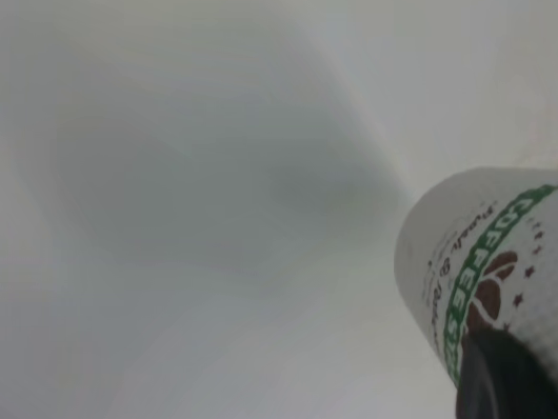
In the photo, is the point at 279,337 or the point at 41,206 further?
the point at 279,337

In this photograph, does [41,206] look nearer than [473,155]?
Yes

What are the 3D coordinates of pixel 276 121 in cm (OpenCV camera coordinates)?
(-0.1, -4.2, 31.0)

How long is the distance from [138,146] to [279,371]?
0.421 ft

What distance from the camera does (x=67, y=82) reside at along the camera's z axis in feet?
0.967

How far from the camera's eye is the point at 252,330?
12.33 inches

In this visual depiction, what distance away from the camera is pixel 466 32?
320 millimetres

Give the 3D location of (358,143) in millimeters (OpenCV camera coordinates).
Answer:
(39, -32, 316)

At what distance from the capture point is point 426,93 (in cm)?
32.0

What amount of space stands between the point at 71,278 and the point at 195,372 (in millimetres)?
74

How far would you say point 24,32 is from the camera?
0.289 metres

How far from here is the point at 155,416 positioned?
1.008 feet

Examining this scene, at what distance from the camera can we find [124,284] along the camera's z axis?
11.91 inches

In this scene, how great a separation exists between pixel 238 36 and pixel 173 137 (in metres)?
0.056

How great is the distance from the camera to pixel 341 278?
1.045 feet

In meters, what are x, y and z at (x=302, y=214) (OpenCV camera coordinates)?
(0.012, 0.002, 0.314)

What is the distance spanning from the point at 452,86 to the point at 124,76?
0.516 ft

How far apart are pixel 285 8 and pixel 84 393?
20.4cm

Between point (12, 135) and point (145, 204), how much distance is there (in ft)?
0.218

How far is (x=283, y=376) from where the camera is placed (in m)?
0.317

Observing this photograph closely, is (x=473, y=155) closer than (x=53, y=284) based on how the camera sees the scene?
No
